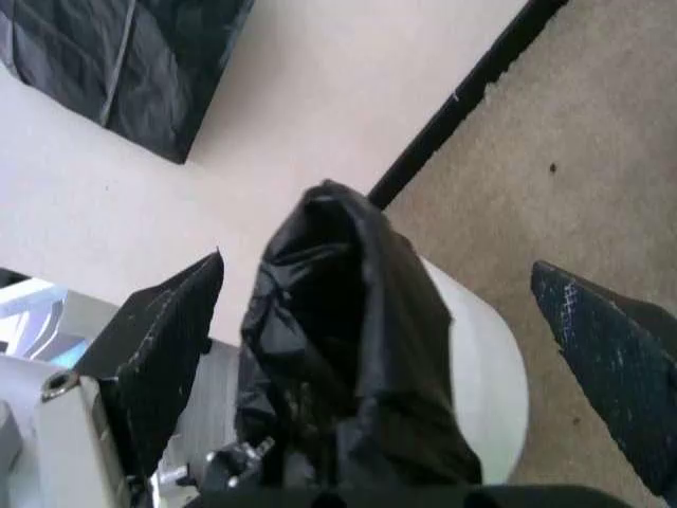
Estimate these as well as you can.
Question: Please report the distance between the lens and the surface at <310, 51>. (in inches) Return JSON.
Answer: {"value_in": 22}

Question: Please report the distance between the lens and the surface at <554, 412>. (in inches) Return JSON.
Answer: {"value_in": 17}

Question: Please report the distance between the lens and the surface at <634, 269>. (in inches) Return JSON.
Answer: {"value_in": 16}

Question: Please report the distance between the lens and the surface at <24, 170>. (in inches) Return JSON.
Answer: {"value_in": 23}

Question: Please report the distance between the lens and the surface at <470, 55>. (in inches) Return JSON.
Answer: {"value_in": 23}

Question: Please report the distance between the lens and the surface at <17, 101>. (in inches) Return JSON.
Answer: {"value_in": 21}

